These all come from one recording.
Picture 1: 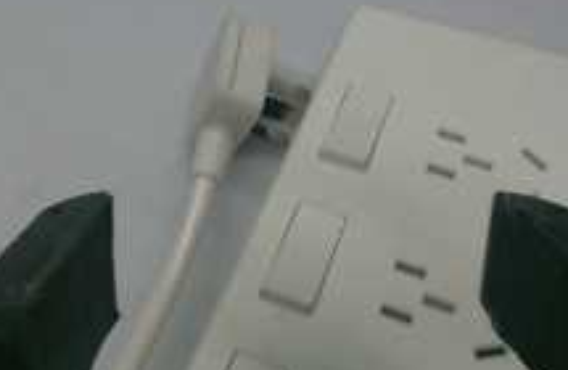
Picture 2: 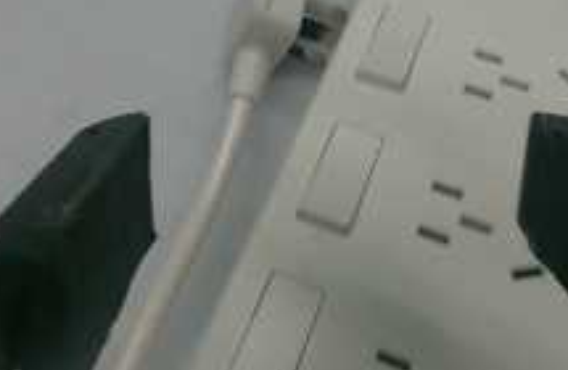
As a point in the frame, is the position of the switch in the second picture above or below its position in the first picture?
Above.

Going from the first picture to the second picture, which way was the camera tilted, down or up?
Down.

